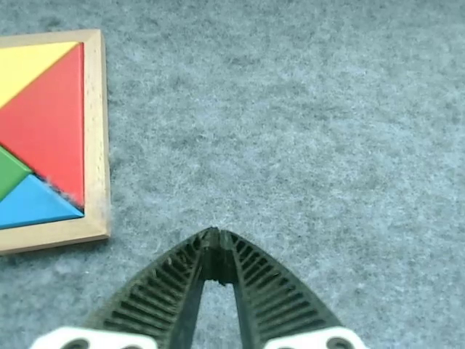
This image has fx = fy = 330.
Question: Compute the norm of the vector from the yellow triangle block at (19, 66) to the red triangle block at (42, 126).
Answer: Around 4.1 cm, point to point.

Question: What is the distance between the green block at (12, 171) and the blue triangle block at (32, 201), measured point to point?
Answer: My estimate is 1.9 cm.

